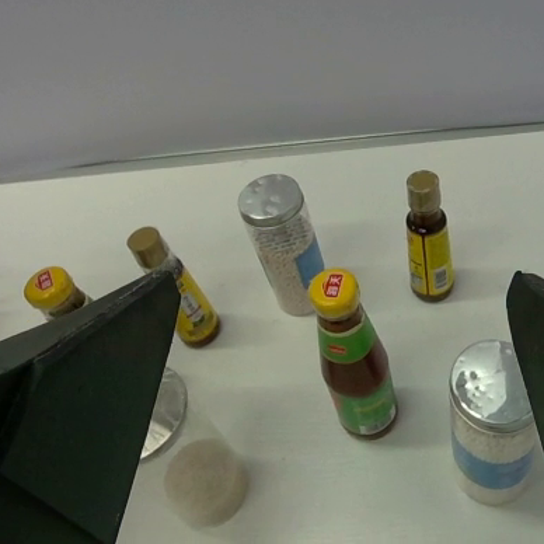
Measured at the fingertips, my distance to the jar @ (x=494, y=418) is 230 millimetres.
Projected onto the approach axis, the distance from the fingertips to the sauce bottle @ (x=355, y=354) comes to 92 millimetres.
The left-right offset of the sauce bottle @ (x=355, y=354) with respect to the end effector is 11 millimetres to the right.
